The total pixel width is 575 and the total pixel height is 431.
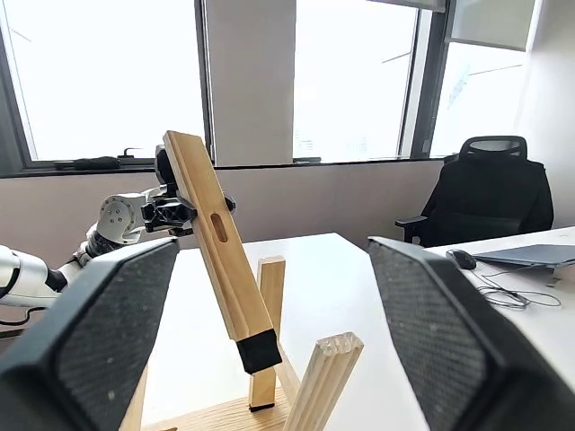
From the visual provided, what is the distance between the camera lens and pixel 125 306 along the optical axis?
0.231 feet

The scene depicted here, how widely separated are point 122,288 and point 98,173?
1.37 m

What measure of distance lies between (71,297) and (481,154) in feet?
6.41

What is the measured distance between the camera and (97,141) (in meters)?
1.28

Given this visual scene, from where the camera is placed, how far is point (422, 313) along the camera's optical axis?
7.0cm

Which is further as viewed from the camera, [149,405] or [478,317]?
[149,405]

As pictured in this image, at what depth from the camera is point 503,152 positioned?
4.911ft

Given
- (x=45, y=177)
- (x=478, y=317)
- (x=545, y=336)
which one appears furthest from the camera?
(x=45, y=177)

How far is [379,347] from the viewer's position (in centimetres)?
51.9

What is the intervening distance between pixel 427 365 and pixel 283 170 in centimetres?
145.3

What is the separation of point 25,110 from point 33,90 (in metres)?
0.10

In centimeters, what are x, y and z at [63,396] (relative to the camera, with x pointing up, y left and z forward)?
(-3.1, 4.0, 5.0)

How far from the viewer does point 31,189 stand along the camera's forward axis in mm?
1116

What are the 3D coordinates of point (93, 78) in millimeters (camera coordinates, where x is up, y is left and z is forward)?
(680, 838, 1213)

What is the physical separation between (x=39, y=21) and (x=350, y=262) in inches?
62.12

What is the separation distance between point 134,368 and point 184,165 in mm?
203

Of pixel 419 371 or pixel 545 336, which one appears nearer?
pixel 419 371

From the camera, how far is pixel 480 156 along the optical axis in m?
1.56

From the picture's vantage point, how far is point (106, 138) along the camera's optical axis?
1.29 metres

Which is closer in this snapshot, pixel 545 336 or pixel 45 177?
pixel 545 336

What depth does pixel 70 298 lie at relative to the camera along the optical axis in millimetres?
61

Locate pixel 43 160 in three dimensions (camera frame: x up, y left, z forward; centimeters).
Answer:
(32.2, 108.6, 123.8)

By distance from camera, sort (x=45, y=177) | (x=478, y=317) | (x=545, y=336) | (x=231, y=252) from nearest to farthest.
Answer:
(x=478, y=317)
(x=231, y=252)
(x=545, y=336)
(x=45, y=177)
